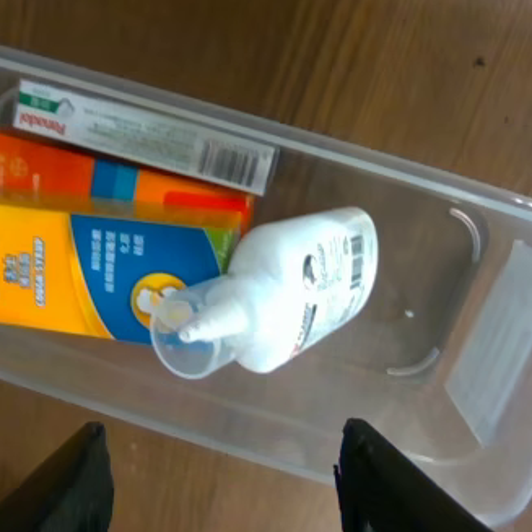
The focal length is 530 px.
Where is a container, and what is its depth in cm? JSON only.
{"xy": [464, 363], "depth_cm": 28.2}
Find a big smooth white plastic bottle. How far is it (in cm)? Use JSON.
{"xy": [248, 318], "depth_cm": 19.9}
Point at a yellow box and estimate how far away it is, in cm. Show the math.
Pixel: (56, 262)
Endpoints: (66, 330), (78, 199)
Size in the image = √((78 - 66)² + (330 - 199)²) = 132 px
Actual size ≈ 5.9 cm
Distance from the camera = focal length · actual size / size in the image = 530 · 5.9 / 132 = 23.7 cm
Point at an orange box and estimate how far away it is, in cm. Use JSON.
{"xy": [17, 163], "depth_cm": 25.9}
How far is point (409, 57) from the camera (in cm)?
26.8
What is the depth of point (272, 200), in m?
0.294
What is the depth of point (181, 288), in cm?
22.5
